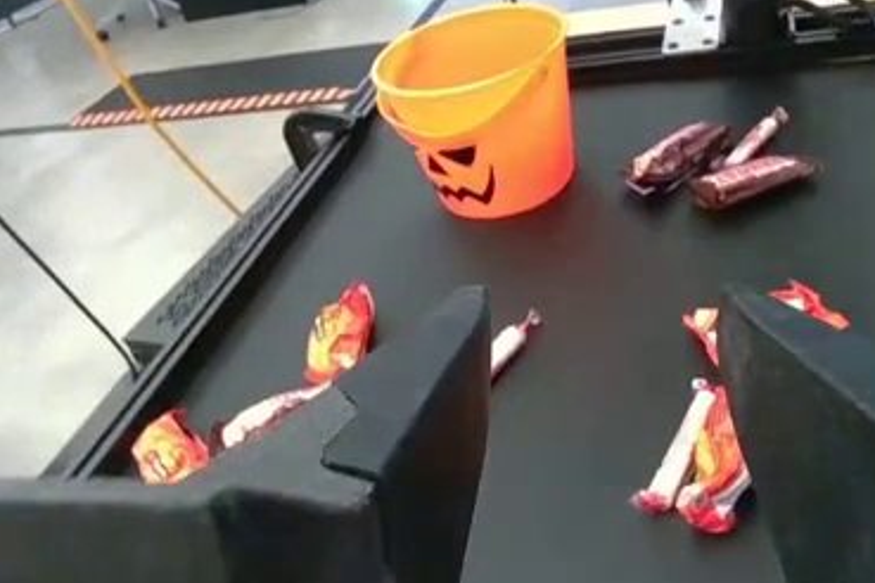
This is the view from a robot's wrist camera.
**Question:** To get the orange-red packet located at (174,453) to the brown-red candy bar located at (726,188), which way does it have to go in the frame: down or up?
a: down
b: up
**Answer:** b: up

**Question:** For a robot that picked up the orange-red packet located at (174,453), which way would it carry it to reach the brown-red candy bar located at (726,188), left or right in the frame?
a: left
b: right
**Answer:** b: right

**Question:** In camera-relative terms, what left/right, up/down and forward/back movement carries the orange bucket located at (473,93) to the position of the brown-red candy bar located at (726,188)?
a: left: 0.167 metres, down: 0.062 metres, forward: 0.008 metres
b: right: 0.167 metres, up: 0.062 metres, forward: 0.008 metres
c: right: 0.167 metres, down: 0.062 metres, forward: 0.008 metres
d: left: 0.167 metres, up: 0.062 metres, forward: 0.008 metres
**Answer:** c: right: 0.167 metres, down: 0.062 metres, forward: 0.008 metres

